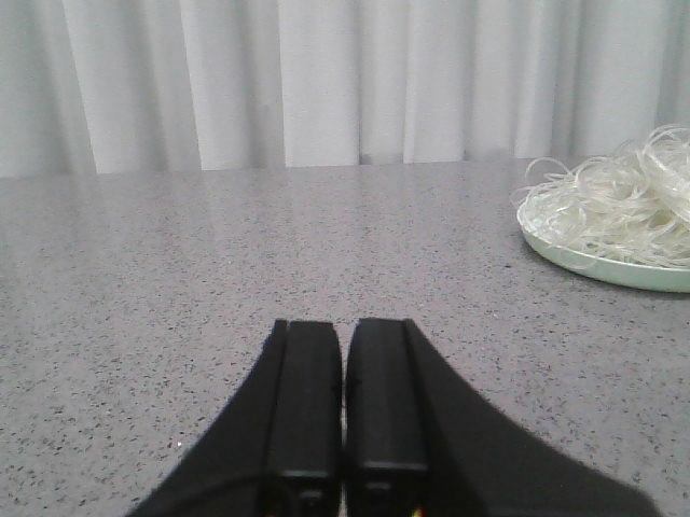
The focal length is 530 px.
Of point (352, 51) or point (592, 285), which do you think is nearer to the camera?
point (592, 285)

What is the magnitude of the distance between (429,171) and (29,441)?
0.516 meters

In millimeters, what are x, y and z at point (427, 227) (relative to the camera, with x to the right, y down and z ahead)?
(73, -6, 471)

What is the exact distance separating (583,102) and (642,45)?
3.59 inches

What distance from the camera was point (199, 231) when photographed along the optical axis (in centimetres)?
49.6

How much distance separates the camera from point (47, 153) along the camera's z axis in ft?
2.489

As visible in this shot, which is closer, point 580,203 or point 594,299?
point 594,299

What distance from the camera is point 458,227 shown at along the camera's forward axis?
1.532 feet

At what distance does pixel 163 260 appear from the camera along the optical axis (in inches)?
17.15

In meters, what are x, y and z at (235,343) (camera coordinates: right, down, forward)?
(-0.064, 0.063, 0.309)

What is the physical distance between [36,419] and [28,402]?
0.058ft

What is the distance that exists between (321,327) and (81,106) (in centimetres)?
74.6

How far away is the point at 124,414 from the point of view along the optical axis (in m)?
0.255

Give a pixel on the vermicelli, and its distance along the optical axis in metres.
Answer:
(620, 205), 0.348 metres

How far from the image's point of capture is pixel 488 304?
33.6 cm

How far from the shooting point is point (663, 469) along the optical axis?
8.11 inches

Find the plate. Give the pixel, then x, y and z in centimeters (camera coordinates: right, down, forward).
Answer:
(605, 268), at (16.6, 2.2, 34.2)

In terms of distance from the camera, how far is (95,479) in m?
0.216

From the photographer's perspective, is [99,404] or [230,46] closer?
[99,404]
